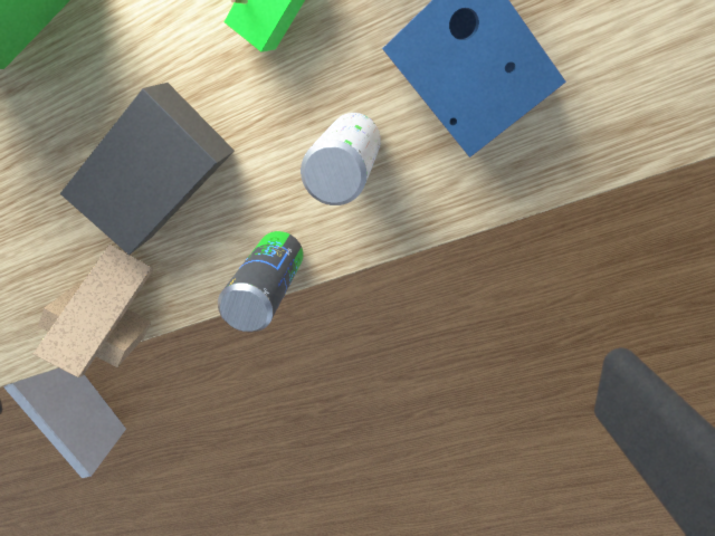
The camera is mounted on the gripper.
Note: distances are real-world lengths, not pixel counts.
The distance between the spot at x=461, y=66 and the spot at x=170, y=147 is 0.283 meters.
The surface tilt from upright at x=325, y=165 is 90°.
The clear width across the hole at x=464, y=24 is 0.024 meters.
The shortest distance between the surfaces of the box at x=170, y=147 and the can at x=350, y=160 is 0.104 meters.
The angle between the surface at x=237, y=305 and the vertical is 90°.
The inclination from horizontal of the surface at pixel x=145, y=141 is 0°.
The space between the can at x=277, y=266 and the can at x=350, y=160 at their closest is 0.104 meters.
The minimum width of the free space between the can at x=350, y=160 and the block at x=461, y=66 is 0.054 meters.
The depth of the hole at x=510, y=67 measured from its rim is 0.006 meters.
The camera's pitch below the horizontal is 62°.
